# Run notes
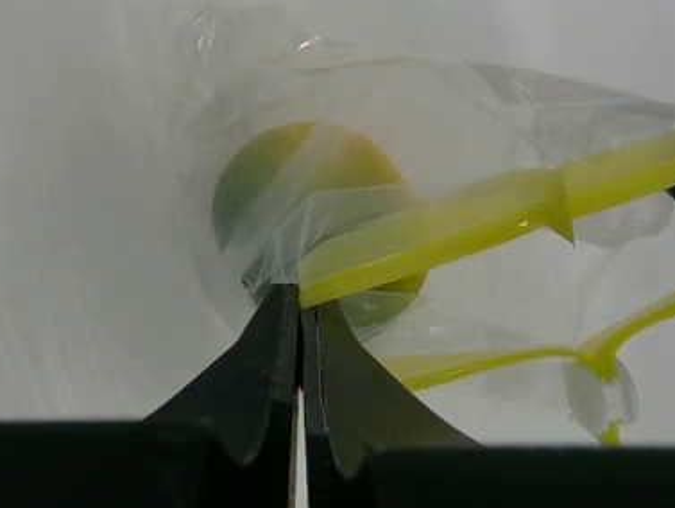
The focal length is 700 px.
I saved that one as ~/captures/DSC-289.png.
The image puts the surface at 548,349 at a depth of 13.0 inches.
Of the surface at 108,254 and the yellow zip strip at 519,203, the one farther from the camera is the surface at 108,254.
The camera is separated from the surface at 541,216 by 5.3 inches.
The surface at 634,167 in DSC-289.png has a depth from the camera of 5.8 inches.
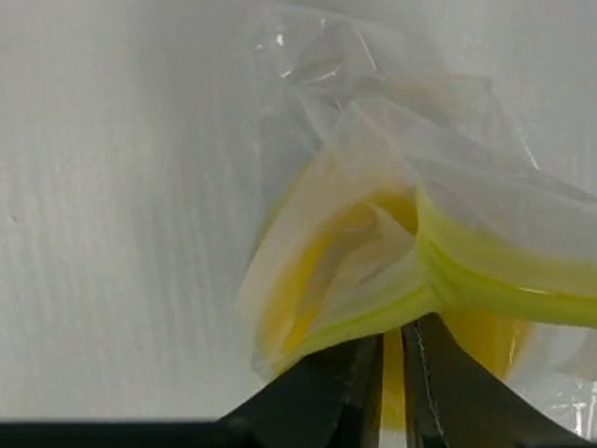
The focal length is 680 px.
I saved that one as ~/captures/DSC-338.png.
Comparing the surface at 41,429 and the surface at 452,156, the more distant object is the surface at 452,156.
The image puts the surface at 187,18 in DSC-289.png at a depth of 10.2 inches.
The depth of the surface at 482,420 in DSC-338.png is 3.0 inches.
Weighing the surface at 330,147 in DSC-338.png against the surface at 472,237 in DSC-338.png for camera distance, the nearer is the surface at 472,237 in DSC-338.png.
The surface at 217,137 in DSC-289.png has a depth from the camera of 10.3 inches.
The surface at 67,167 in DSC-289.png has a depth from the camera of 9.4 inches.
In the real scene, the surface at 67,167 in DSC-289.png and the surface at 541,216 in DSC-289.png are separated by 6.7 inches, point to point.
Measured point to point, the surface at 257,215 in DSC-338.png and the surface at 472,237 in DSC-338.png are 3.5 inches apart.
